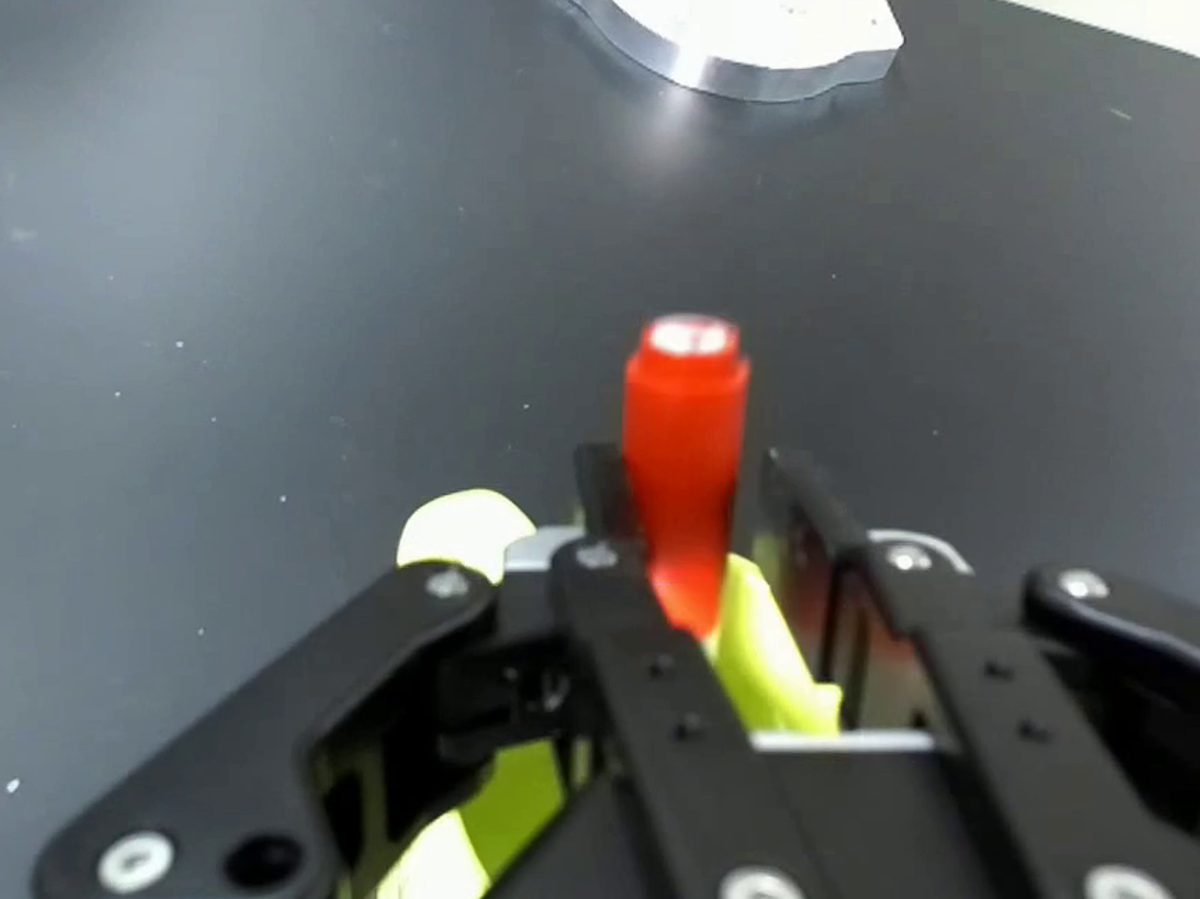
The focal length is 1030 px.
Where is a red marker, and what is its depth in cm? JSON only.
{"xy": [687, 368], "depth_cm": 15.1}
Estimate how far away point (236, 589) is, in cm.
27.9
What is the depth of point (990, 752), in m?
0.087
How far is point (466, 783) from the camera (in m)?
0.122
